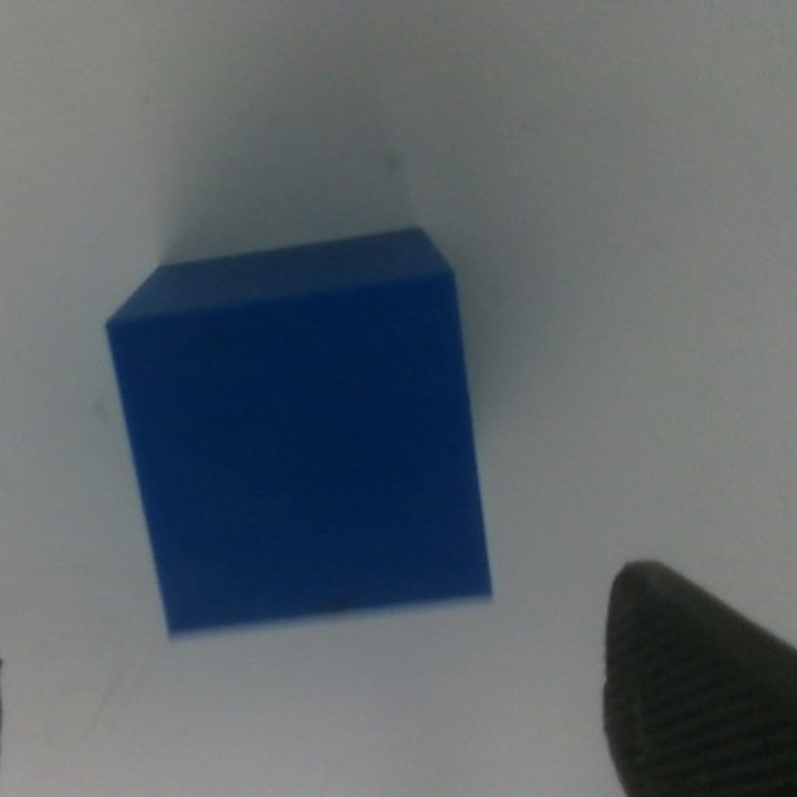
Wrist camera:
(1) The blue cube within 0.7in of the fingers' ends? Reply YES or NO.
Solution: NO
